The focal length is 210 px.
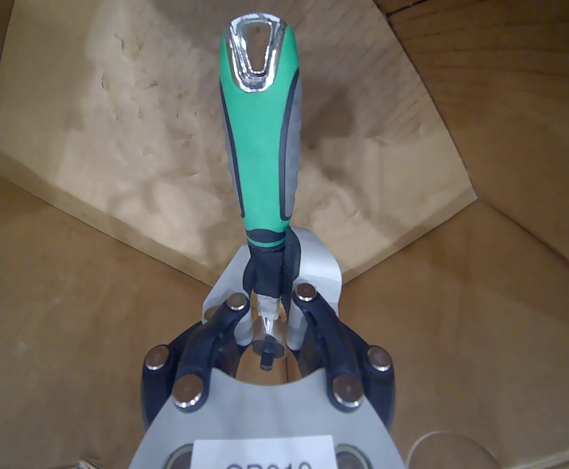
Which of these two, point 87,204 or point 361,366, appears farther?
point 87,204

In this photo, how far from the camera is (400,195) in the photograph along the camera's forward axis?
6.32 inches

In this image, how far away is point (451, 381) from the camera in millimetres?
123

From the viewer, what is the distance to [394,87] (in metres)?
0.12

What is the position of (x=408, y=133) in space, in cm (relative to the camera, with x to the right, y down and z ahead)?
(8.2, -6.4, 13.2)

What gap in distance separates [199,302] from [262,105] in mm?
172

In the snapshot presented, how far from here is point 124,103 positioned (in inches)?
4.60

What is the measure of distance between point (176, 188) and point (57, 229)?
0.09 m

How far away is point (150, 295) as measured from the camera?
0.16 metres

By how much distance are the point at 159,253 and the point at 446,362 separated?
223 millimetres

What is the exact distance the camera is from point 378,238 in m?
0.19

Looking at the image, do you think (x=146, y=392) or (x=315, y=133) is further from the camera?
(x=315, y=133)

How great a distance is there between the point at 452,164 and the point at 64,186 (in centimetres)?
27.4

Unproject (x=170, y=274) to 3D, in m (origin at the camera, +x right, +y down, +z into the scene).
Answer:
(-0.093, 0.035, 0.185)

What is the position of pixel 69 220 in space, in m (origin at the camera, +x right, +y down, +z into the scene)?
(-0.152, -0.010, 0.150)

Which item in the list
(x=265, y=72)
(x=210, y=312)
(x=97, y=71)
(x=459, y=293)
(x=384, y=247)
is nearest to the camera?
(x=265, y=72)

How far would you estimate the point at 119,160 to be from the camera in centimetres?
13.7

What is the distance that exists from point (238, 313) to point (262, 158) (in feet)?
0.19

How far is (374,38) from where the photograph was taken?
102mm

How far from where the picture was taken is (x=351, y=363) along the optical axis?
0.06 metres

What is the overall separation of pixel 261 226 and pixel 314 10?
0.11 meters

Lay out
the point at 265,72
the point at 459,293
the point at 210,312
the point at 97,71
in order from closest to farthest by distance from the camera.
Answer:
the point at 265,72 → the point at 210,312 → the point at 97,71 → the point at 459,293

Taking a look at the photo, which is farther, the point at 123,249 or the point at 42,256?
the point at 123,249
